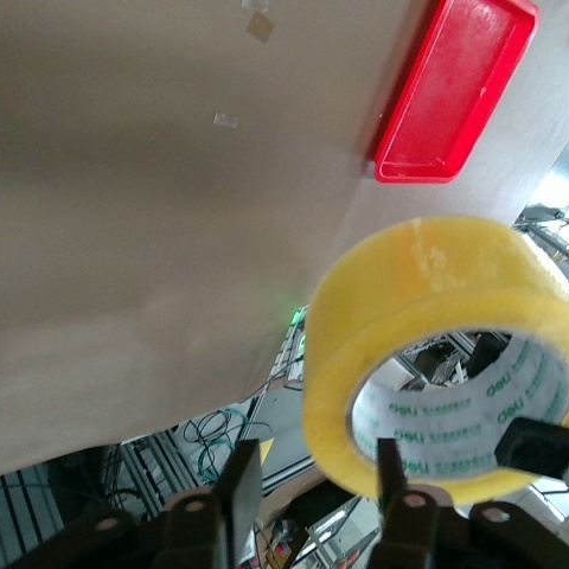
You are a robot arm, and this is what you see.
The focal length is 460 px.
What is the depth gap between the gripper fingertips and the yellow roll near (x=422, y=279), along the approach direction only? Close to 25 mm.
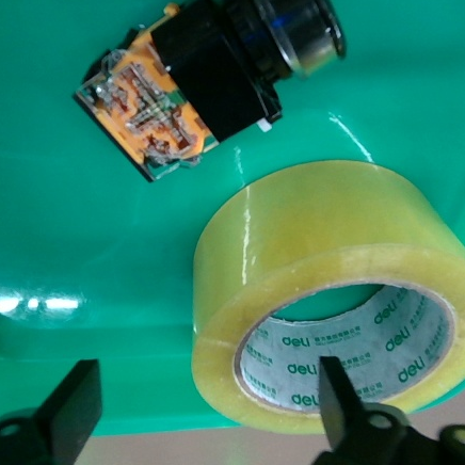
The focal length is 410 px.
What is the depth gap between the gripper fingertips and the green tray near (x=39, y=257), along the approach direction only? Close to 7 mm.
